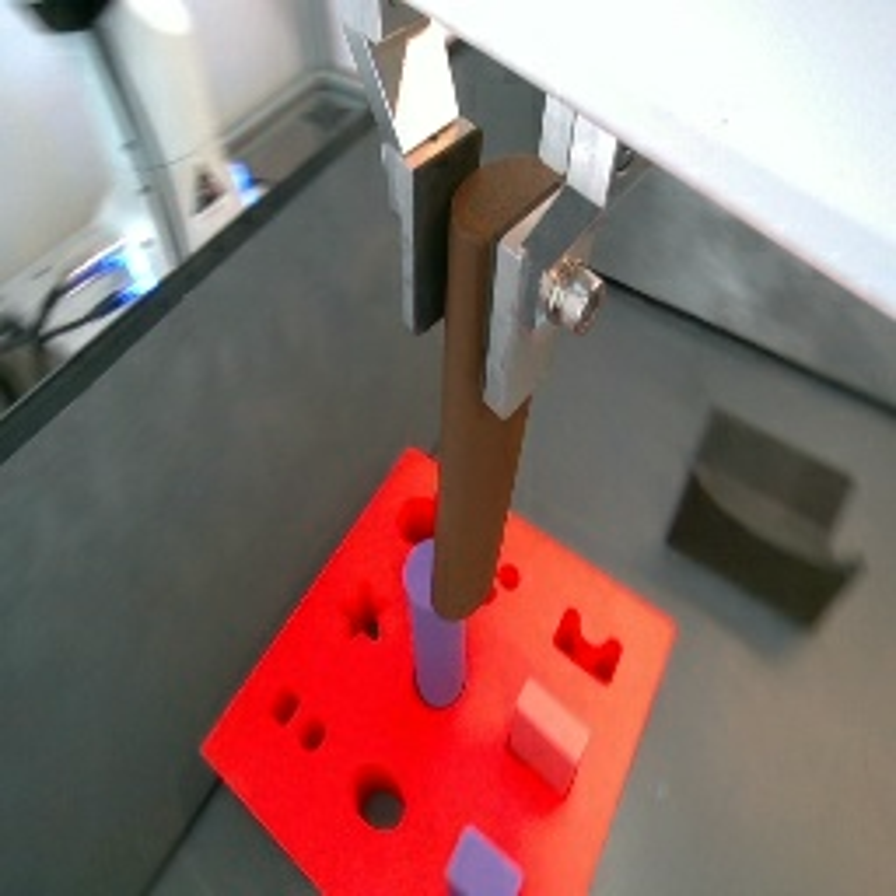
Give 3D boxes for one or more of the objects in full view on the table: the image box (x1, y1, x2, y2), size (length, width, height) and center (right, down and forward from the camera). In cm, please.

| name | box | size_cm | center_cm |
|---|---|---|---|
| black plastic part | [668, 413, 861, 623] | [11.6, 10.9, 6.4] | [26.1, 3.4, 45.4] |

